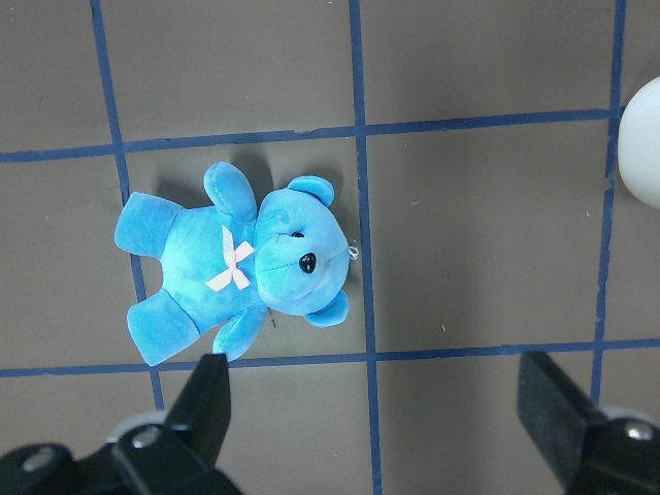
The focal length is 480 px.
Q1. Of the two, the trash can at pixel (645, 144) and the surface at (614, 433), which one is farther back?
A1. trash can at pixel (645, 144)

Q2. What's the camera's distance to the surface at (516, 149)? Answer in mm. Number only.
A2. 457

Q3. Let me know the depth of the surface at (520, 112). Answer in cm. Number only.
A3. 45

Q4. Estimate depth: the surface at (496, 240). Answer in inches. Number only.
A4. 19

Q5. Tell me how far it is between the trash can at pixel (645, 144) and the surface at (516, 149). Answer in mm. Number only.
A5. 105

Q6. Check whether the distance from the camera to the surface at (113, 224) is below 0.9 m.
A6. Yes.

